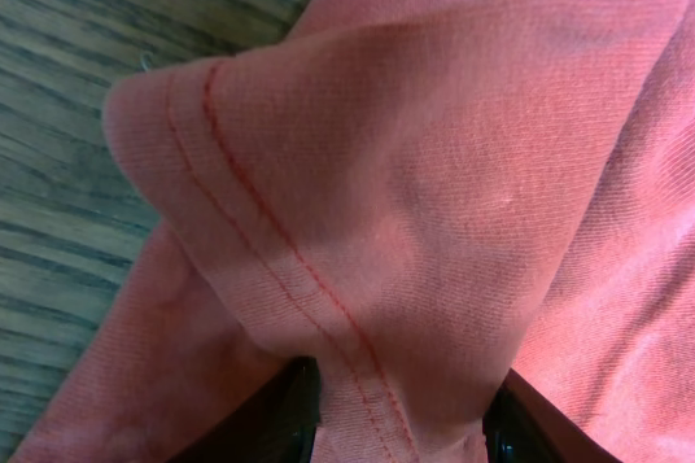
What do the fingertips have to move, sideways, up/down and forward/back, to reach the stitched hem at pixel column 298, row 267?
left: 0.8 inches / up: 1.1 inches / forward: 0.1 inches
